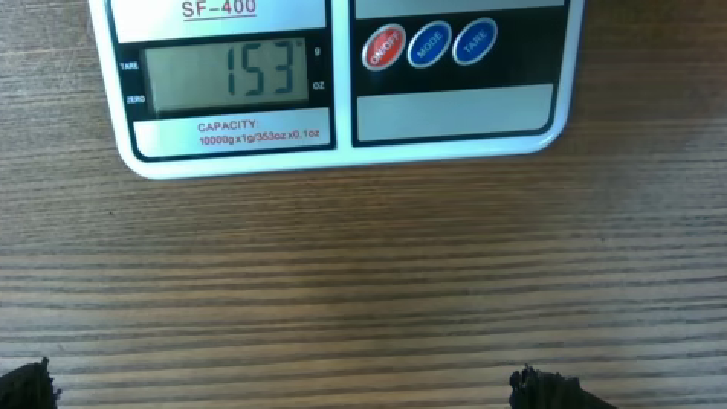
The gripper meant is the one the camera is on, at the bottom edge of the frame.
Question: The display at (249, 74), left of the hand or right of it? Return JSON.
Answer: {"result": "left"}

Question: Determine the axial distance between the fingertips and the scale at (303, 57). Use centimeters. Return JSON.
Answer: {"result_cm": 9.2}

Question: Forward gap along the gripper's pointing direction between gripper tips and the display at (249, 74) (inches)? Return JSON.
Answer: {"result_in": 3.6}

